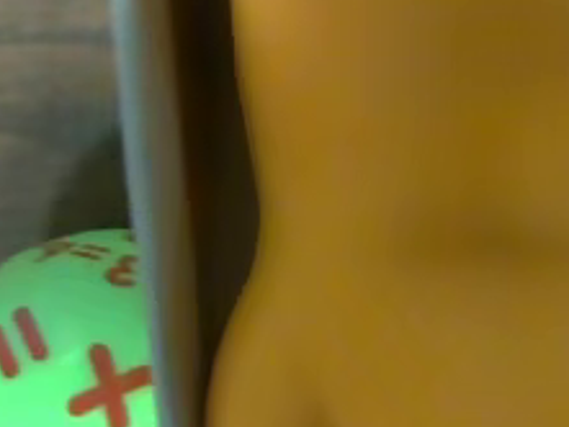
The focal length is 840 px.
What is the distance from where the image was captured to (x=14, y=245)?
0.681ft

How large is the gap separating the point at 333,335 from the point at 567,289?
23 mm

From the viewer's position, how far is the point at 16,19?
202 millimetres

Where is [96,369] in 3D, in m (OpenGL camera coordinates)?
(-0.028, -0.024, -0.139)

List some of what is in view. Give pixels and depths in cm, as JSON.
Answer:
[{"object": "orange toy", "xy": [482, 176], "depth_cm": 7.8}]

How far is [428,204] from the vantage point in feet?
0.26

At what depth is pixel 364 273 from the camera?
8.1 cm

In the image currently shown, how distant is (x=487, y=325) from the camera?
0.246ft

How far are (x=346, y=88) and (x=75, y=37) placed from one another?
132mm

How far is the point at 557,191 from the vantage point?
0.251 ft

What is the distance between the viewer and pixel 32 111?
203mm

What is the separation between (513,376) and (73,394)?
0.275 feet

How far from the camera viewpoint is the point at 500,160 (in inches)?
3.03

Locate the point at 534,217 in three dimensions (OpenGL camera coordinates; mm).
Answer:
(23, 0, -77)
